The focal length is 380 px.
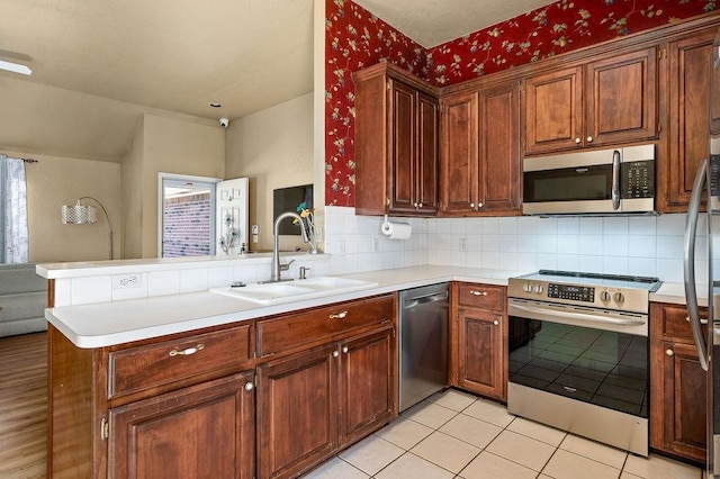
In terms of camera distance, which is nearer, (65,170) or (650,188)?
(650,188)

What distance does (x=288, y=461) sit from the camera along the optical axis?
1.77 meters

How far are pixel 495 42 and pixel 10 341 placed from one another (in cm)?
584

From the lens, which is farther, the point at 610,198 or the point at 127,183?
the point at 127,183

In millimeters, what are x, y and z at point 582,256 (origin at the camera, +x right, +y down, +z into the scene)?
(1619, 127, 2801)

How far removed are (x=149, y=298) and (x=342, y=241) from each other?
1372 mm

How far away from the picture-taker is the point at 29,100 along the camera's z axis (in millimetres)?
4703

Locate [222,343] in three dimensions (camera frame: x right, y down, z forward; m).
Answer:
(-0.55, 0.41, 1.53)

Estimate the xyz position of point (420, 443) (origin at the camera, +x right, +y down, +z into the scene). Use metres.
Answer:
(0.35, 1.18, 2.21)

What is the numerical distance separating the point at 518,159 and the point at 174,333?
245 cm

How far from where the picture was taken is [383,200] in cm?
275

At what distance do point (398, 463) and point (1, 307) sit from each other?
4.81 metres

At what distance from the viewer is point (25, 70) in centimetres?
345

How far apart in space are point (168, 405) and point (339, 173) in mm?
1886

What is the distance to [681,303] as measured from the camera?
1.97m

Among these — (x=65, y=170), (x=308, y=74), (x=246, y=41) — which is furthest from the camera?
(x=65, y=170)

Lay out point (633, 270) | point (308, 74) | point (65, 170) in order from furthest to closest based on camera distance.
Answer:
1. point (65, 170)
2. point (308, 74)
3. point (633, 270)

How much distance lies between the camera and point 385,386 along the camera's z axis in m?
2.33

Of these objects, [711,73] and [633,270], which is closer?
[711,73]

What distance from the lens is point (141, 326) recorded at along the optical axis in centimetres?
131

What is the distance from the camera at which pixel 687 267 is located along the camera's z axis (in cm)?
152

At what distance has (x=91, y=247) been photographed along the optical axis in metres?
6.14

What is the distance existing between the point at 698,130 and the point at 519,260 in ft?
4.52
